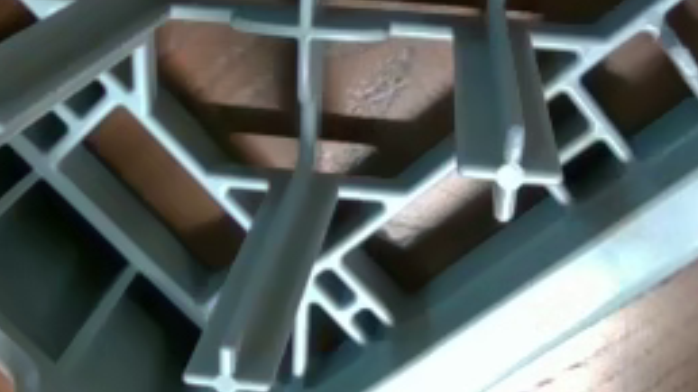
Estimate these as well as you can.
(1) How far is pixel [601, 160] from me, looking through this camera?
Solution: 199 millimetres
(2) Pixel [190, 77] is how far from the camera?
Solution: 212 millimetres
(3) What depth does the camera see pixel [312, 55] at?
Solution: 181 millimetres
